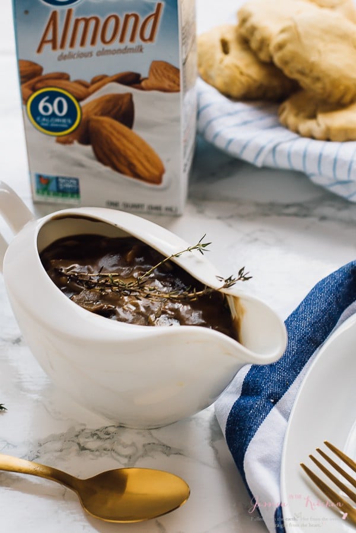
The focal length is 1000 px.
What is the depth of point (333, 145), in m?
0.65
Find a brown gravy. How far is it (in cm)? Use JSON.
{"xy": [129, 270], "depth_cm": 49.8}
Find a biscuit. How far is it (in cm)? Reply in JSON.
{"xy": [238, 68], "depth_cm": 69.3}
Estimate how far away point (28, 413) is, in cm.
51.0
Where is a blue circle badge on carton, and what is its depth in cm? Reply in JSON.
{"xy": [54, 111], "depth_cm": 62.3}
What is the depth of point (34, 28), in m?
0.59
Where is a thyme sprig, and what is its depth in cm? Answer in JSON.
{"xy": [141, 281], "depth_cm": 48.6}
